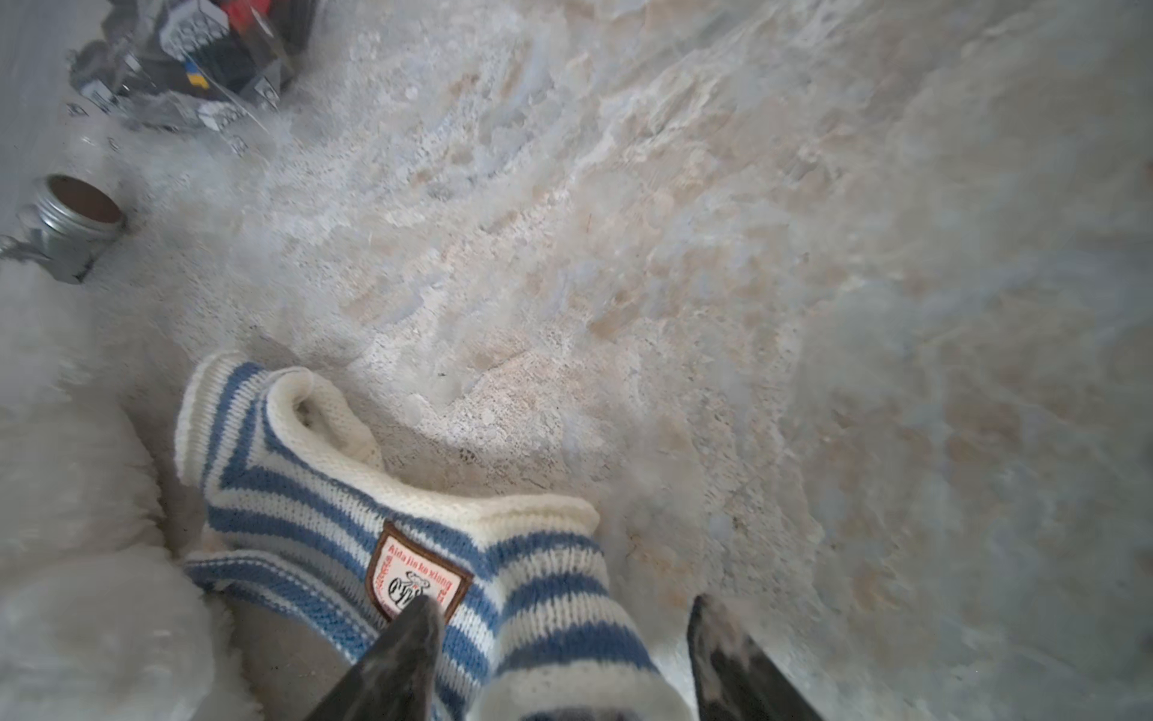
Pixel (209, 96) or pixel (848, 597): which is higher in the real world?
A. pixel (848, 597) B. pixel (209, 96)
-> B. pixel (209, 96)
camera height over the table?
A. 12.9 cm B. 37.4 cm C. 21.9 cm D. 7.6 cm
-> A. 12.9 cm
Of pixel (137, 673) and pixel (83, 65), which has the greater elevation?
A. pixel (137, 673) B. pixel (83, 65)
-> A. pixel (137, 673)
